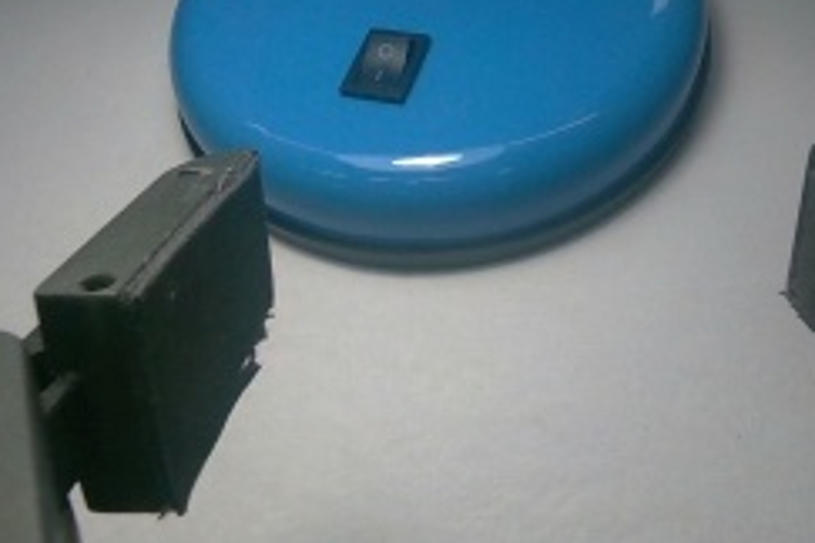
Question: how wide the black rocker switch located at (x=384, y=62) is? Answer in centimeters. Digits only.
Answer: 1.4

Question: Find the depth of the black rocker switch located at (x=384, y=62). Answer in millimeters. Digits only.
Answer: 166

